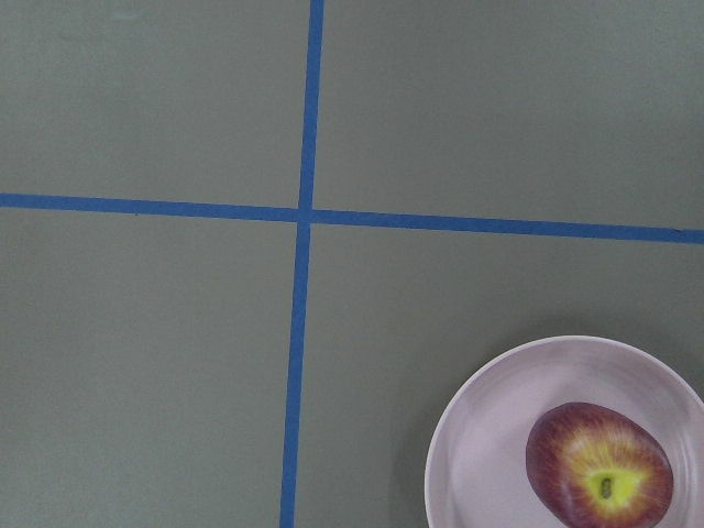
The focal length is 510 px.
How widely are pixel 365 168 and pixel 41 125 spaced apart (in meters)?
0.24

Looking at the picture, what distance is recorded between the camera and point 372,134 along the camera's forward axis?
14.71 inches

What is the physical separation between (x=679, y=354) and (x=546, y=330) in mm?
96

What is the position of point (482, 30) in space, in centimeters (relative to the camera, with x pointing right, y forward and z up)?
(9.6, 37.4, 17.3)

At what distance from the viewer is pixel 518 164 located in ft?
1.22

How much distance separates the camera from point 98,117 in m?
0.38

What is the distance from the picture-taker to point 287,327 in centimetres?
37.0

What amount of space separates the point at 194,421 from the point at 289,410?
2.75 inches

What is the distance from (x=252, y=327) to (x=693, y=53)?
1.242 ft

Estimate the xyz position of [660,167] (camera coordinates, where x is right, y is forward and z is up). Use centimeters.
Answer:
(22.3, 36.8, 7.1)

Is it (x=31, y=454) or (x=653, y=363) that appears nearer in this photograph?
(x=653, y=363)

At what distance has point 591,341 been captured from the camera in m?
0.34

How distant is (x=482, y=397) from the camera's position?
353 millimetres

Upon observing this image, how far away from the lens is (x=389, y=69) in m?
0.38

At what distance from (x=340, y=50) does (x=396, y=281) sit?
0.17 meters

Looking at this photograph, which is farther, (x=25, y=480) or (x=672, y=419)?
(x=25, y=480)

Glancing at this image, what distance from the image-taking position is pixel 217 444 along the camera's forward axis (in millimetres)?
368

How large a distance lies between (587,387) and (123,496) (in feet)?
1.12

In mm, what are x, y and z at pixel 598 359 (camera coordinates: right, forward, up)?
(168, 347, -63)

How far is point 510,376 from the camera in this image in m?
0.35
